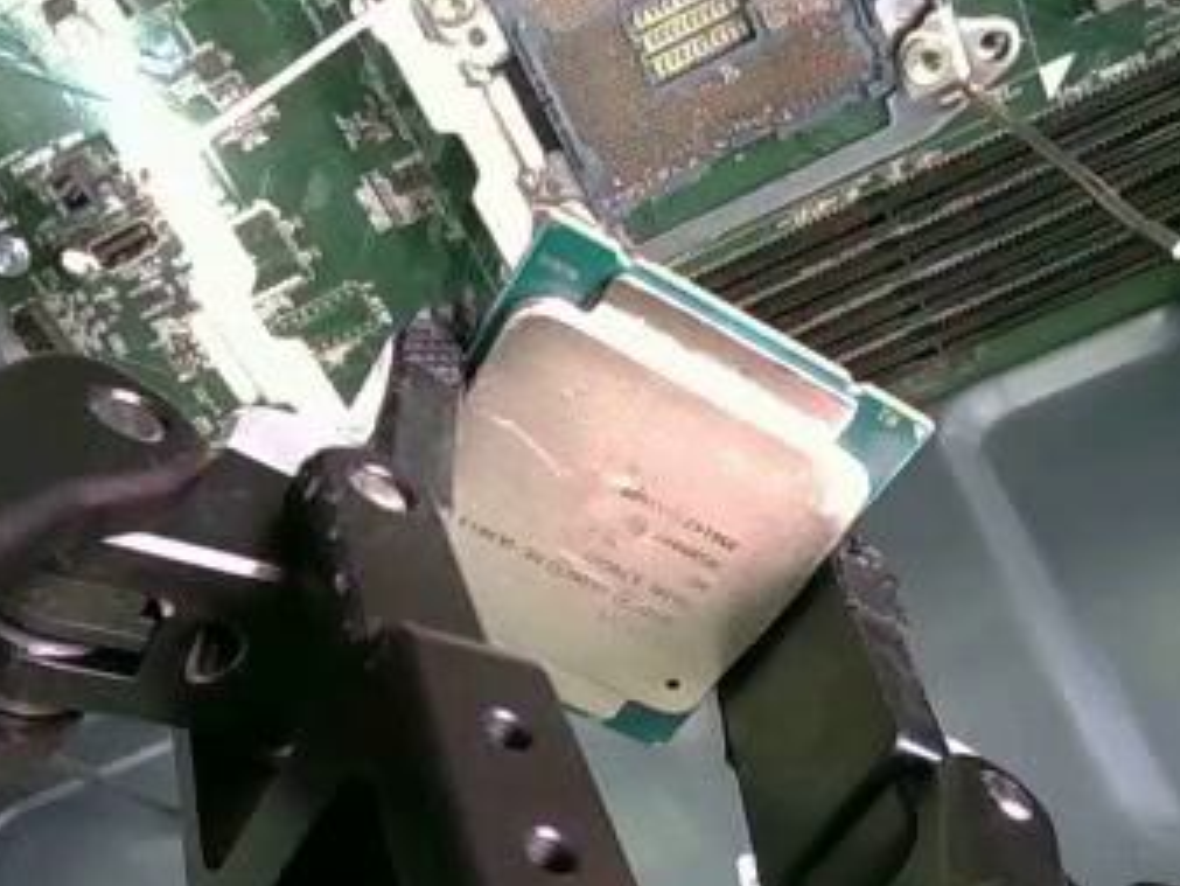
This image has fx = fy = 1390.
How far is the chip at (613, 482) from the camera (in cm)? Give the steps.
Real size ≈ 4.2 cm
Endpoints: (465, 397), (795, 587)
Size in the image = √((795 - 465)² + (587 - 397)²) = 381 px
Depth = focal length × real size / size in the image = 1390 × 4.2 / 381 = 15.3 cm
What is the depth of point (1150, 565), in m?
0.230
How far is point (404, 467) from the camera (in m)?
0.126
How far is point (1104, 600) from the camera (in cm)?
22.8
